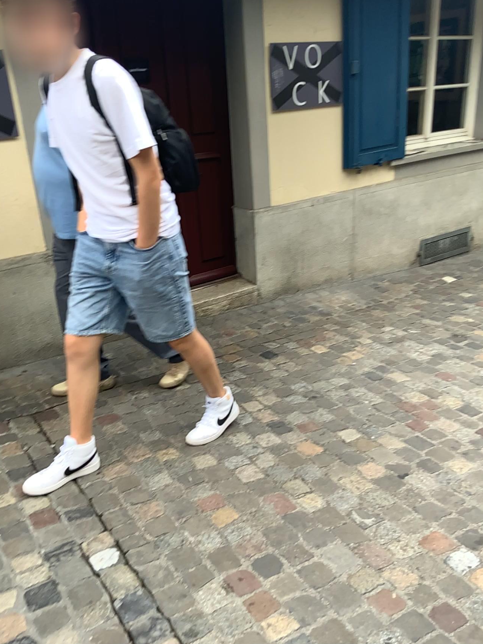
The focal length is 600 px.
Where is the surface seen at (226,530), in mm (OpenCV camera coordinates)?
(-50, 690, 1988)

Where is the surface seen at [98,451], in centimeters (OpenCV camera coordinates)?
(-58, 53, 245)

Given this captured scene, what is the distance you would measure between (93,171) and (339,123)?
2863 mm

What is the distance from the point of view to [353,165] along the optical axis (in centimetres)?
439

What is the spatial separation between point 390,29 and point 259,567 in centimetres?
360

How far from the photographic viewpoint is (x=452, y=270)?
482 cm

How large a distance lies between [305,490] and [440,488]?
50cm

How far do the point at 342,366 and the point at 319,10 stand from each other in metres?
2.21

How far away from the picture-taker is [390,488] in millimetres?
2202

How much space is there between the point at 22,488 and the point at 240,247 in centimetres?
232

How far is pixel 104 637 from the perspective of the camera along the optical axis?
1590 millimetres

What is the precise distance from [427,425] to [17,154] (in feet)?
7.32

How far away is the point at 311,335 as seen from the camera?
143 inches

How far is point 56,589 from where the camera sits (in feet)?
5.75

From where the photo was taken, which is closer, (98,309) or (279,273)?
(98,309)

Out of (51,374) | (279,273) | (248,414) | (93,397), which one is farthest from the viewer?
(279,273)

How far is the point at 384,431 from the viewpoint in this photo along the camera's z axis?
259 centimetres

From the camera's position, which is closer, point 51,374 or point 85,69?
point 85,69

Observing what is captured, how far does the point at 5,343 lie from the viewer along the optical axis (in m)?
3.15

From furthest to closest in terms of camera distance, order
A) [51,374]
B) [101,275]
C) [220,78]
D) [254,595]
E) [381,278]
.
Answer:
[381,278] > [220,78] > [51,374] > [101,275] > [254,595]

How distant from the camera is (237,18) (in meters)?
3.61

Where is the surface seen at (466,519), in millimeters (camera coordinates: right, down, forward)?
(762, 667, 2022)

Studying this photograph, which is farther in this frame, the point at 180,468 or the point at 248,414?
the point at 248,414
